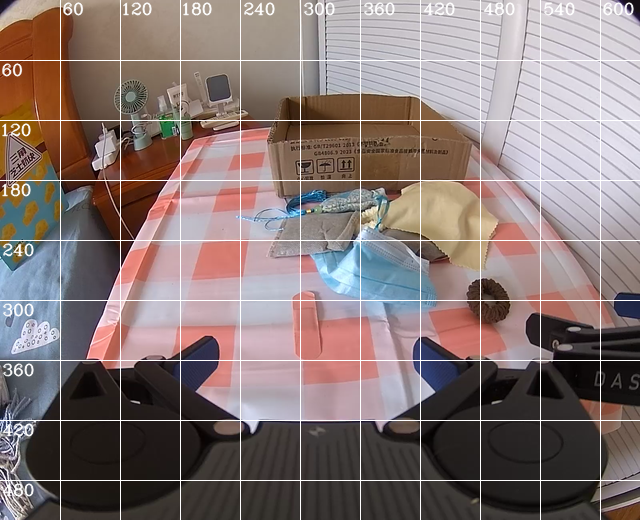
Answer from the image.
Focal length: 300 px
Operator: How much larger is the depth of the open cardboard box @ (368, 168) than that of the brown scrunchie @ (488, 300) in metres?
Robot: 0.099 m
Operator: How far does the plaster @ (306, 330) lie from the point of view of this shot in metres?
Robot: 0.236 m
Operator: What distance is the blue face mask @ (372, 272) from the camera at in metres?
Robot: 0.228 m
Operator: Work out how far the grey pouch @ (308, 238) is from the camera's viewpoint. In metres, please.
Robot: 0.290 m
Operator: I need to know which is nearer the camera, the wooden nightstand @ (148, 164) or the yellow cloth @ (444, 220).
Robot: the yellow cloth
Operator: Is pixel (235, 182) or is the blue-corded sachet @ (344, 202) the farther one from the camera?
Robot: pixel (235, 182)
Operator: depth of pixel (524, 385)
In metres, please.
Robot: 0.066 m
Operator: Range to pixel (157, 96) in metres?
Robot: 0.778 m
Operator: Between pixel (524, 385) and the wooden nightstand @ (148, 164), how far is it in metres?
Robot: 0.779 m
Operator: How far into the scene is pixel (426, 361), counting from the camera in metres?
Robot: 0.118 m
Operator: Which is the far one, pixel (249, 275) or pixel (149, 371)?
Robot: pixel (249, 275)
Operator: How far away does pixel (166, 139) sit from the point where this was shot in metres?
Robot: 0.718 m
